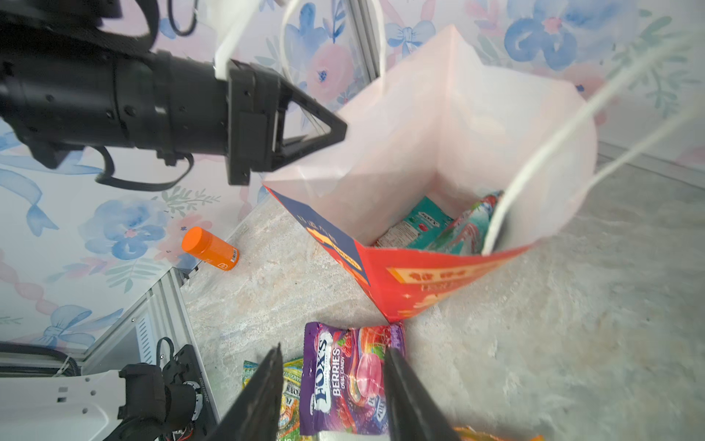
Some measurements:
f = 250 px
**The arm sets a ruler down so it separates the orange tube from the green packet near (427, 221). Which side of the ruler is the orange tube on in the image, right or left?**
left

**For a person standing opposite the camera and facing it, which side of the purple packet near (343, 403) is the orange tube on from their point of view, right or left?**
right

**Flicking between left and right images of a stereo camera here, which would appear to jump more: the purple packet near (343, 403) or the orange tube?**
the purple packet

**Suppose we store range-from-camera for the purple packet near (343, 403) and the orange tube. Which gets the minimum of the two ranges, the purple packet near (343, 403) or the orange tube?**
the purple packet

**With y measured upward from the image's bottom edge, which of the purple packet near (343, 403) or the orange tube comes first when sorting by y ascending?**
the purple packet

